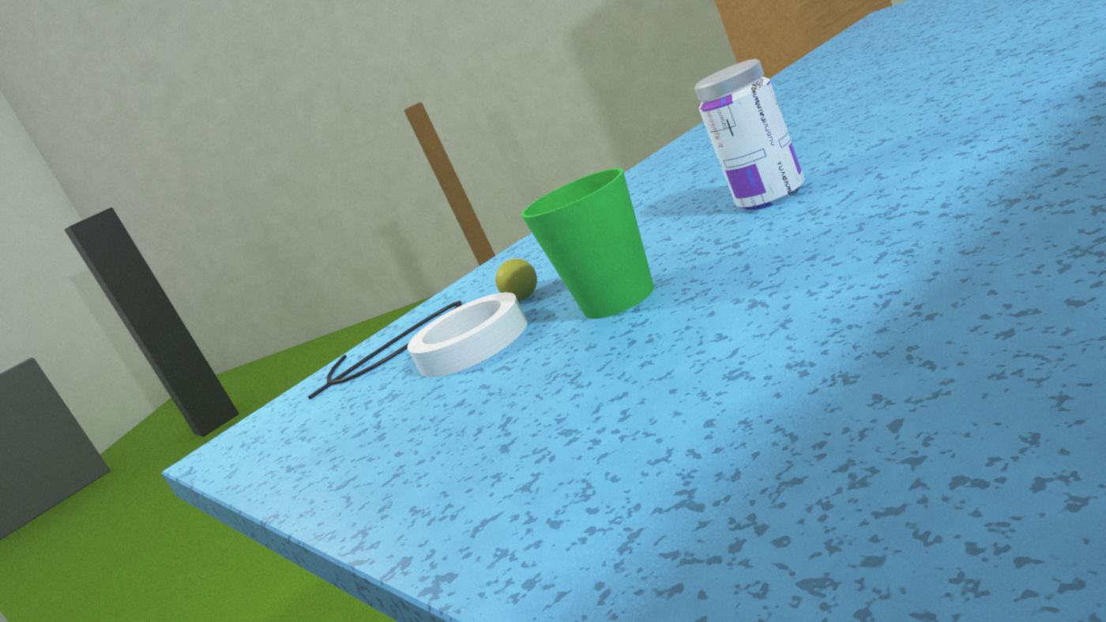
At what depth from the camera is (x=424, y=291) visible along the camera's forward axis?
3914 mm

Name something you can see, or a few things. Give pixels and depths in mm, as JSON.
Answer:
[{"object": "ball", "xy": [517, 278], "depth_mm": 799}]

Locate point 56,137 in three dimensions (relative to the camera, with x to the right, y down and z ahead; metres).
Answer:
(-2.304, -0.805, 4.011)

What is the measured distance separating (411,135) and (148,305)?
123.1 cm

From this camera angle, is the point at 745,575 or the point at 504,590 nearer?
the point at 745,575

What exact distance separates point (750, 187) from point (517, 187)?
9.555 ft

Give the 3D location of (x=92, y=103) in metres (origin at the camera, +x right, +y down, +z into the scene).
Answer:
(-2.078, -0.938, 3.896)

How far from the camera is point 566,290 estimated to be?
0.788 metres

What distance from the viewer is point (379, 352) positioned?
34.17 inches

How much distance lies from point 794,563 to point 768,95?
1.623 ft

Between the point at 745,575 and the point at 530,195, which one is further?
the point at 530,195

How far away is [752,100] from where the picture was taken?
0.724m

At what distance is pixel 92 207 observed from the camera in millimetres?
4124

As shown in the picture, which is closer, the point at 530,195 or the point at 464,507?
the point at 464,507

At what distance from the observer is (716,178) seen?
0.930 m

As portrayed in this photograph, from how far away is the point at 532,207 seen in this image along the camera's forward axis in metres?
0.696

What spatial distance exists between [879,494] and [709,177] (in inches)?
25.14

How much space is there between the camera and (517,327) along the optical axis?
72.8 cm
